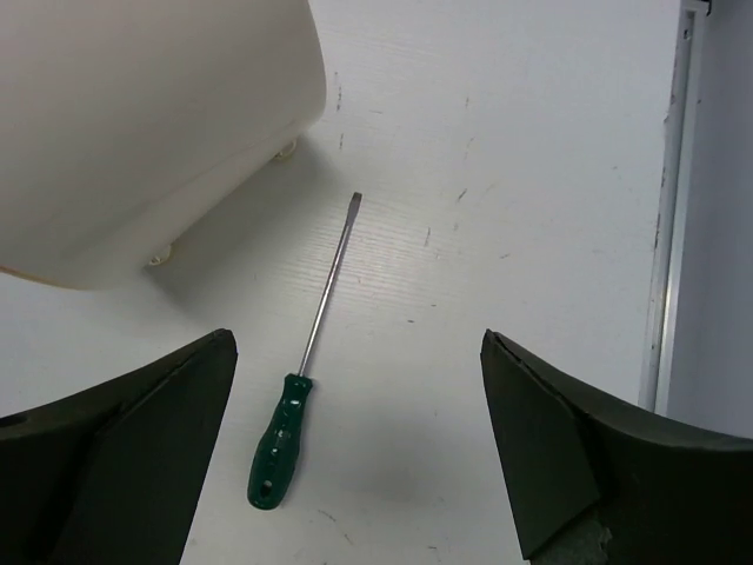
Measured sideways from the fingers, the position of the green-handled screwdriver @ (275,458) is 66 mm left.
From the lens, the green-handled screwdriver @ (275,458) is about 329 mm away.
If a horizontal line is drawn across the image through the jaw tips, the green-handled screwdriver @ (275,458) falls below it.
